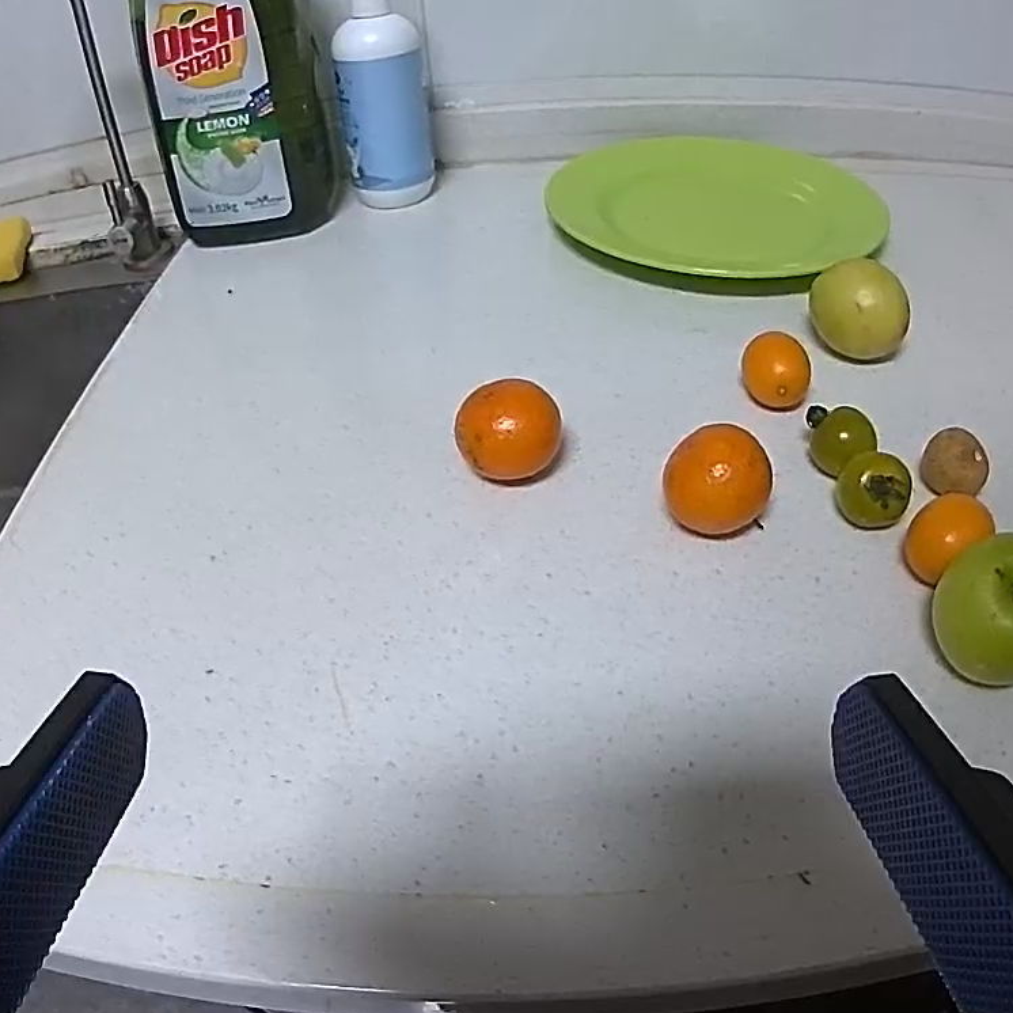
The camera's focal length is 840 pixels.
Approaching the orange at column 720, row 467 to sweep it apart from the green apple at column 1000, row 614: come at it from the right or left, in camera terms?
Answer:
right
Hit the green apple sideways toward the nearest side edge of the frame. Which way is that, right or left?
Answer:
right
